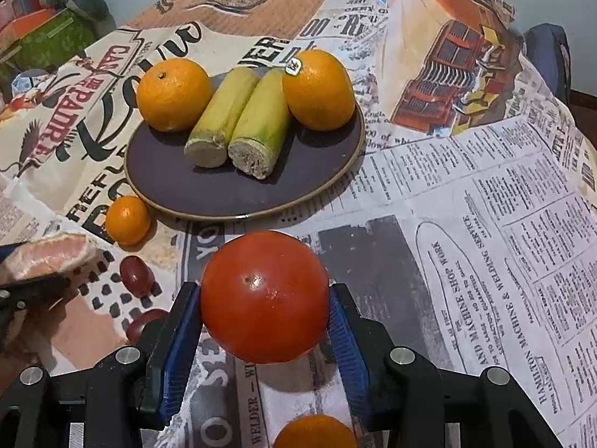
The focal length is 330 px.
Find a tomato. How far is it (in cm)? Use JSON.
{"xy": [264, 291], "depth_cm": 10.2}
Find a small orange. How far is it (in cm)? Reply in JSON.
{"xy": [174, 92], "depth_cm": 24.9}
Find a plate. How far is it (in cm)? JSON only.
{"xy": [311, 160], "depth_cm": 24.1}
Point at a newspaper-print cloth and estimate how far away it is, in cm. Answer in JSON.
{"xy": [466, 228], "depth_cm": 18.7}
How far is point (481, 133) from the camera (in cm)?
23.1
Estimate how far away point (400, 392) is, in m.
0.066
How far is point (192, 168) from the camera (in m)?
0.259
